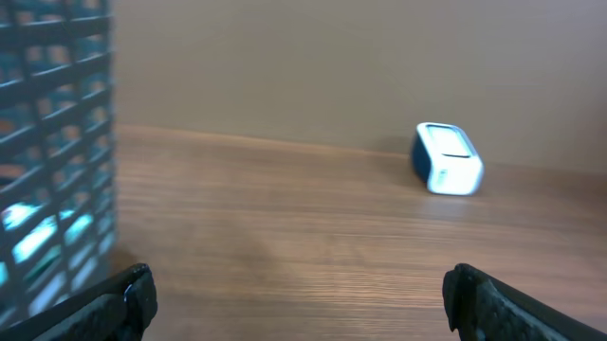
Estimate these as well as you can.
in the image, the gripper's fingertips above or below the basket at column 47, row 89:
Below.
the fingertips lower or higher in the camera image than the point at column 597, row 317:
Higher.
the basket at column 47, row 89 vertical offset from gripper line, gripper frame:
Up: 4.2 cm.
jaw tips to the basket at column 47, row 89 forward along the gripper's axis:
8.6 cm.
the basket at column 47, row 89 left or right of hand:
Left.
